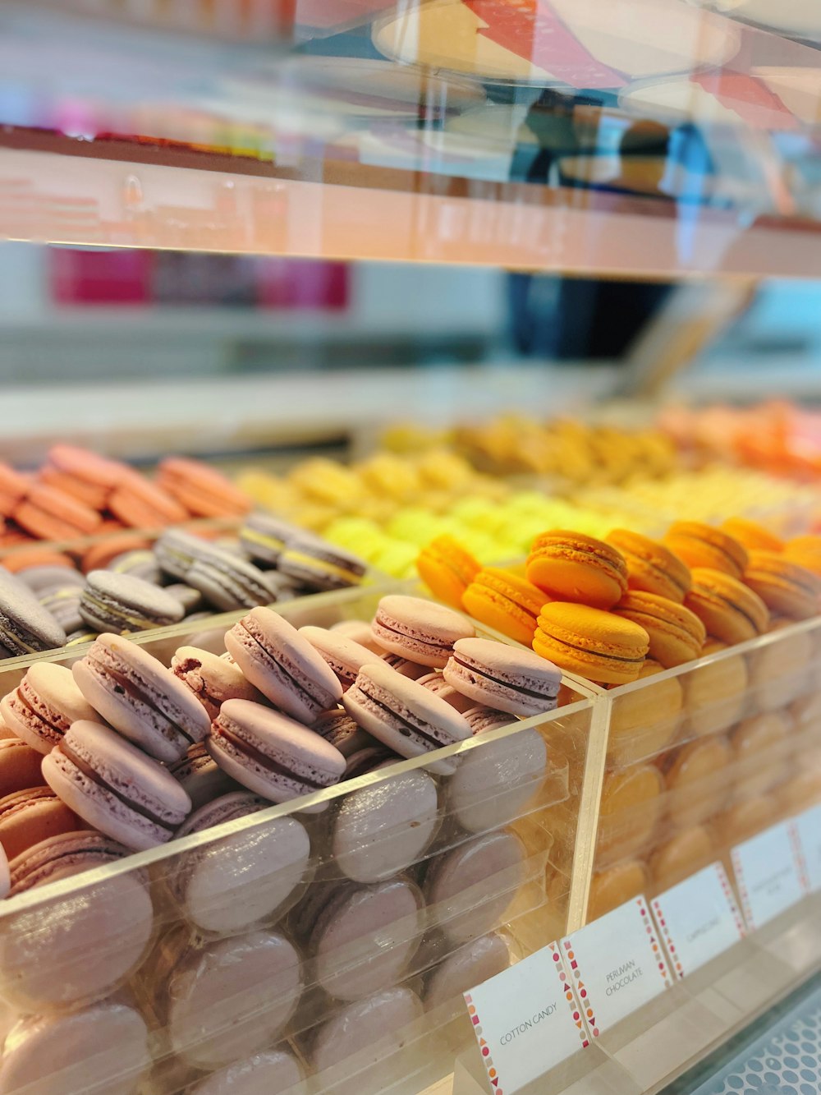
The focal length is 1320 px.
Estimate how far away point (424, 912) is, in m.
0.454
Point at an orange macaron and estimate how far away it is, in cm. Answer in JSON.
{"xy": [591, 643], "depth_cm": 49.5}
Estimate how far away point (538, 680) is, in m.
0.468
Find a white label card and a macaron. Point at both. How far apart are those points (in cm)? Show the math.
White label card: at (616, 965), depth ≈ 49.1 cm
Macaron: at (115, 786), depth ≈ 39.8 cm
Gap across the image ≈ 18.5 cm
Depth gap = 49.1 − 39.8 = 9.3 cm
Total distance = √(gap across the image² + depth gap²) = √(18.5² + 9.3²) = 20.7 cm
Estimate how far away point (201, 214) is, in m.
0.468
